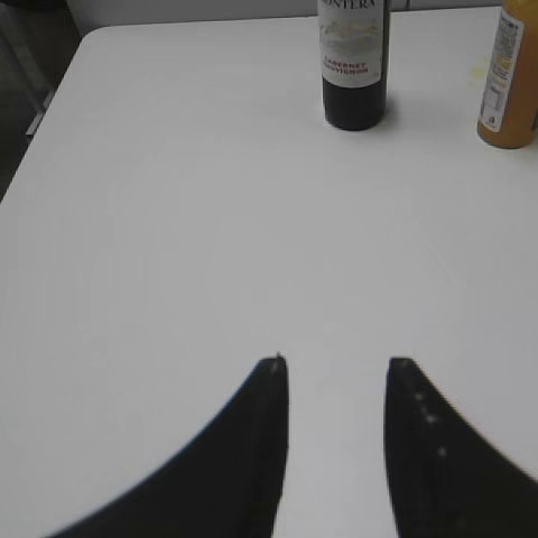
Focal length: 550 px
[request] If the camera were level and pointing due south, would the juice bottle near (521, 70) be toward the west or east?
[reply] west
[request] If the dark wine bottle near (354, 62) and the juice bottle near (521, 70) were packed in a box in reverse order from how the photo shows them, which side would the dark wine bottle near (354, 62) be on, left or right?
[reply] right
